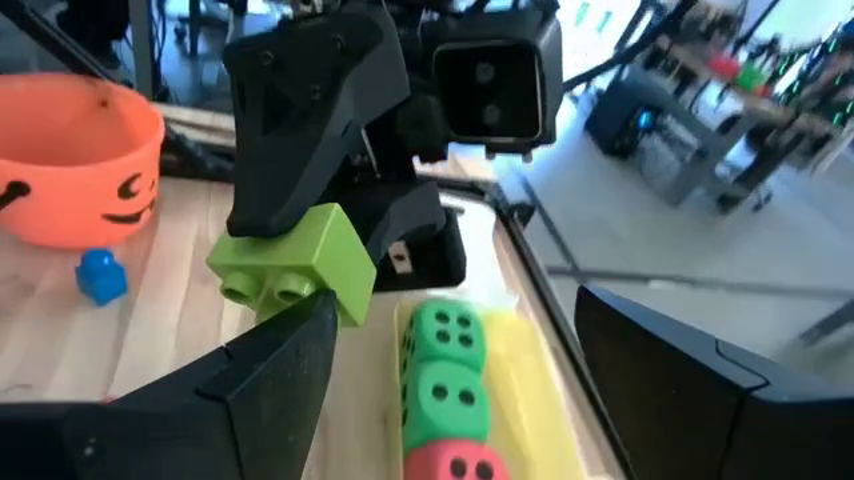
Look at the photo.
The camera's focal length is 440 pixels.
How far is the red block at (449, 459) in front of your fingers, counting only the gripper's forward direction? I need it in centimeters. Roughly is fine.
18 centimeters
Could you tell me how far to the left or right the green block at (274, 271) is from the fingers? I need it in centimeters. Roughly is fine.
left 4 centimeters
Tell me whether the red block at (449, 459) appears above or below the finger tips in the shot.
below
